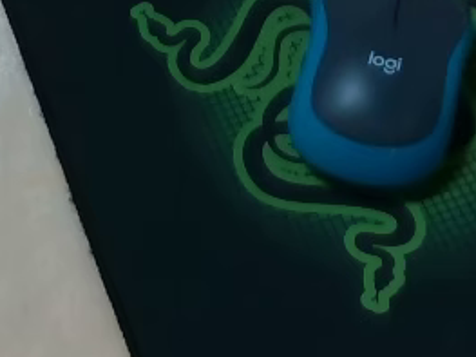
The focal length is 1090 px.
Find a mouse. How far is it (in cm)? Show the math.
Pixel: (377, 89)
Edge pixels: (303, 61), (459, 95)
Span in pixels = √((459 - 303)² + (95 - 61)²) = 160 px
True span ≈ 5.3 cm
Distance = focal length × true span / span in pixels = 1090 × 5.3 / 160 = 36.1 cm
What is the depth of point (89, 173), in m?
0.394
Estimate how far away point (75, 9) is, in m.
0.431
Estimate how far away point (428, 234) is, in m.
0.377
